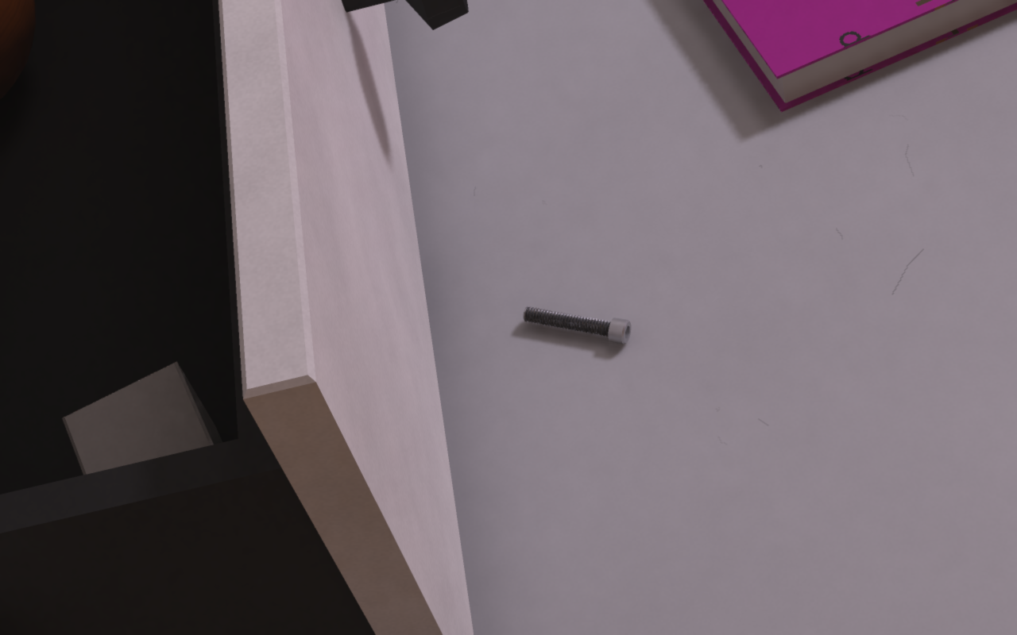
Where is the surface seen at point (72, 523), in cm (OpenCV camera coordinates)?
(-7.5, 3.5, 32.1)

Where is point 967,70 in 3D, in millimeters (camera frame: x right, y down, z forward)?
(122, -66, 496)

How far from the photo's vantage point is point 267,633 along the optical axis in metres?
0.359

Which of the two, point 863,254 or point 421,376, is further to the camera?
point 863,254

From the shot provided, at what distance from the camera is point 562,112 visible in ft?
1.696

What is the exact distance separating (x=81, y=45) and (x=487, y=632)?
228 millimetres

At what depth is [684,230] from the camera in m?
0.484

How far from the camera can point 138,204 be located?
505mm

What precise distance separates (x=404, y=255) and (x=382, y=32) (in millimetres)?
94

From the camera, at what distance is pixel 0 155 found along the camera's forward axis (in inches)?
20.78

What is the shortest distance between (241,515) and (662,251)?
185 mm

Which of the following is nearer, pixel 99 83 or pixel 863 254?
pixel 863 254

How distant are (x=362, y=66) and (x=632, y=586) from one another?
139mm

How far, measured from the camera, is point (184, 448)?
1.368 feet

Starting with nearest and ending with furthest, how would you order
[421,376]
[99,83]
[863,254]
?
[421,376] → [863,254] → [99,83]

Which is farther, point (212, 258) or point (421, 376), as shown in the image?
point (212, 258)

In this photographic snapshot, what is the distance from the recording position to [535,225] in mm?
495

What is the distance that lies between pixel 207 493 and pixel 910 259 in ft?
0.701

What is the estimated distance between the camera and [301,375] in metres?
0.296

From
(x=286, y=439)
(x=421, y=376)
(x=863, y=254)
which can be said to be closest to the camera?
(x=286, y=439)

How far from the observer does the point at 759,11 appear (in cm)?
50.5

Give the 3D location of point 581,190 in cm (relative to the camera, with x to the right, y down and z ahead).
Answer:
(1.9, -3.4, 49.9)

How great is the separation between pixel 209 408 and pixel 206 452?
0.458ft
